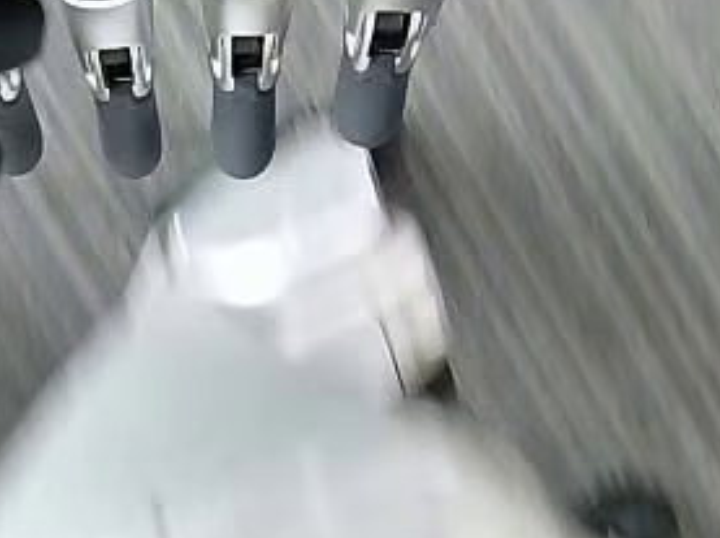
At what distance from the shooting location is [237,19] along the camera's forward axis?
150 mm

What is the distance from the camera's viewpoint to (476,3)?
621 millimetres

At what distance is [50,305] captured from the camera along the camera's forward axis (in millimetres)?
629

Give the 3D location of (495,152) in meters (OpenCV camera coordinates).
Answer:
(0.097, -0.087, 0.639)

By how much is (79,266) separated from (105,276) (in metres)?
0.023

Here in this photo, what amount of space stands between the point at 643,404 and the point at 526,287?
125 millimetres

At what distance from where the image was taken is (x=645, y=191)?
2.141 feet

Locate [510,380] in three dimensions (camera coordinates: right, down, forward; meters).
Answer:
(0.112, 0.086, 0.667)

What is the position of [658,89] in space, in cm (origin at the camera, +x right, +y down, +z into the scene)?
(20.9, -12.9, 64.2)

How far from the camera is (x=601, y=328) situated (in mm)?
666

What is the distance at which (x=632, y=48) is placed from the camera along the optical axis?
63.6 centimetres

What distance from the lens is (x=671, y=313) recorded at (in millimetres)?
668

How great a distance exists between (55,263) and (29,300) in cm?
3.8

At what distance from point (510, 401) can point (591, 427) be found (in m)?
0.063

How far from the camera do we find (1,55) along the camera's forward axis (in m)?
0.061

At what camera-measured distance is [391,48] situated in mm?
161
